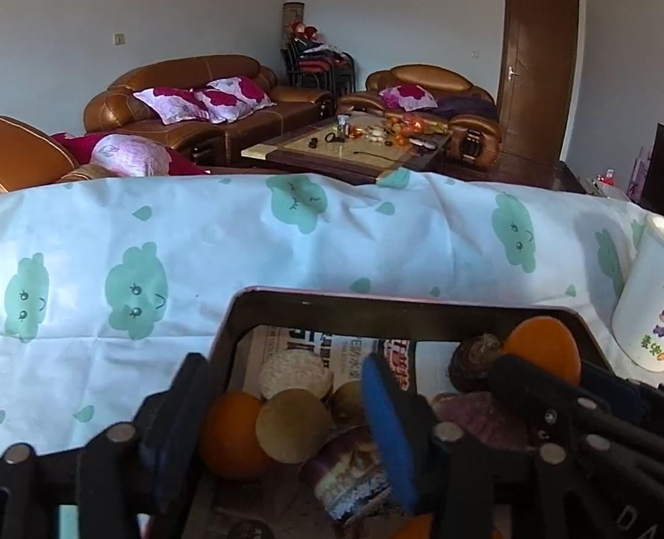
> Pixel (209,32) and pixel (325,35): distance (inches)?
Estimated: 62.9 in.
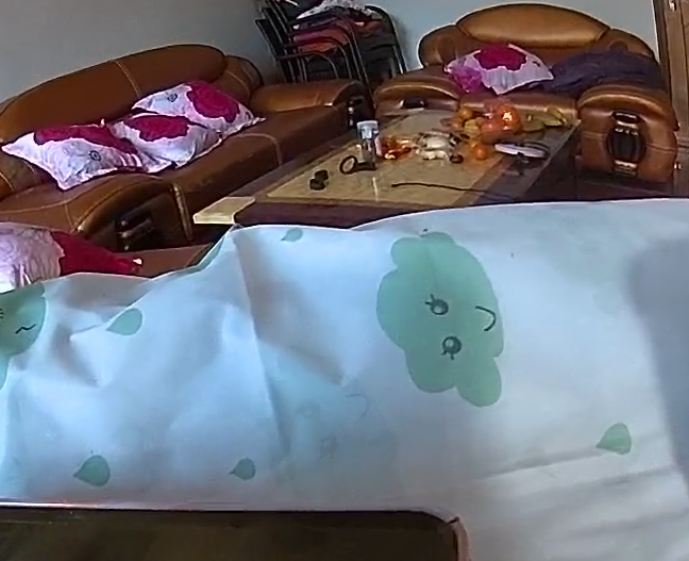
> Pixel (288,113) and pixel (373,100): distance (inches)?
Estimated: 20.6 in.
